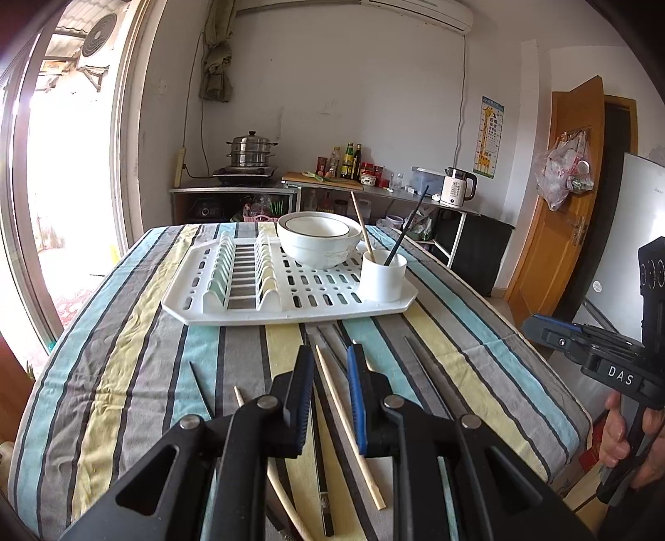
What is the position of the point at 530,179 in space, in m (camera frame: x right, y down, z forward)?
(1.614, -0.851, 1.436)

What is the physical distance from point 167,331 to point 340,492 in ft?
0.886

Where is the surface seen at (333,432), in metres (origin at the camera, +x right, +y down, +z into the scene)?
(0.005, 0.132, 0.204)

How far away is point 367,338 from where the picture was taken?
323 millimetres

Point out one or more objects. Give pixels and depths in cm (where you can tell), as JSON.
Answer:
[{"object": "pale wooden chopstick", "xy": [348, 429]}, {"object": "steamer pot", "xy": [250, 152], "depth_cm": 126.4}, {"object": "white dish rack", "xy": [200, 308], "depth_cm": 31.4}, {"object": "dark chopstick", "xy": [322, 470], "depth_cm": 16.9}, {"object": "kettle", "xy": [457, 187], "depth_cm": 128.5}, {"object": "white cup", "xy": [382, 276], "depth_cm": 36.1}]

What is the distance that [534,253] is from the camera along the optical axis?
5.067 ft

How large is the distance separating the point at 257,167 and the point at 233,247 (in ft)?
3.225

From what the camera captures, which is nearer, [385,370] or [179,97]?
[385,370]

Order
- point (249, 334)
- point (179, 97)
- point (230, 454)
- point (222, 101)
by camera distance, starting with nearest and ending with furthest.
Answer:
1. point (230, 454)
2. point (249, 334)
3. point (179, 97)
4. point (222, 101)

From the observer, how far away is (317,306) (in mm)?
361

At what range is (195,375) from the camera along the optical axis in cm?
23.3

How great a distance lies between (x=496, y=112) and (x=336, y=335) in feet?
7.385

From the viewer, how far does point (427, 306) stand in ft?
1.351

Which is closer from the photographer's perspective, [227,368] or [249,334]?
[227,368]

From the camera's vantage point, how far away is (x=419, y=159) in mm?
1600

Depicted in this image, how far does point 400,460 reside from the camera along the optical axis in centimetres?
5.4

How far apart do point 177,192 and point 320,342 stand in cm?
133.2

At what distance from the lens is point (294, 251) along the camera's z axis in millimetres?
425
